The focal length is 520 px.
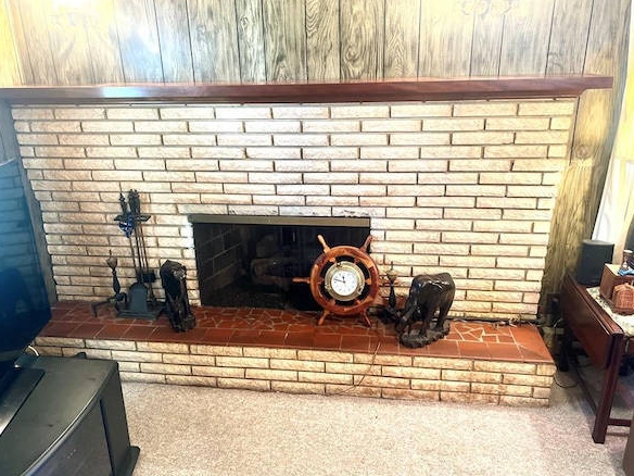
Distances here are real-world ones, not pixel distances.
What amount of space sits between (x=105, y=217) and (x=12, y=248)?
92cm

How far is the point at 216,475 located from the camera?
81.7 inches

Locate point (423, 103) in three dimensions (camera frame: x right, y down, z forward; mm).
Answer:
(479, -601, 2364)

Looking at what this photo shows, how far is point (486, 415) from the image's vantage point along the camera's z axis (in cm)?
239

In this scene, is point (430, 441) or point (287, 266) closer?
point (430, 441)

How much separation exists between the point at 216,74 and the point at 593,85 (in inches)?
65.6

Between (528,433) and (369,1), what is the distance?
79.3 inches

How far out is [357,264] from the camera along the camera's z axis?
103 inches

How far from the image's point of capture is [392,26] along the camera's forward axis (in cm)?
237

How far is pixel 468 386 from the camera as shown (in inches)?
96.3

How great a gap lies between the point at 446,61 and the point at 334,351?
1429 millimetres

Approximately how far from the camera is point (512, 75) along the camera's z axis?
93.4 inches

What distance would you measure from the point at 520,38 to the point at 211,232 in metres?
1.75

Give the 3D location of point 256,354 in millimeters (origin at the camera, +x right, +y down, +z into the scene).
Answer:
(-291, 564, 2527)

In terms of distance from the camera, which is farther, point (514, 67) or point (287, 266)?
point (287, 266)

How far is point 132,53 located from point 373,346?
1.83m

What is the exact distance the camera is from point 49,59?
2609 millimetres

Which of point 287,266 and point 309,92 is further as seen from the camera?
point 287,266

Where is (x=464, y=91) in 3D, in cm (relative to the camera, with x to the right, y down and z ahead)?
(63, -62, 225)

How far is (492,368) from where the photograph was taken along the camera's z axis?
94.5 inches

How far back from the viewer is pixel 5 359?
181 centimetres
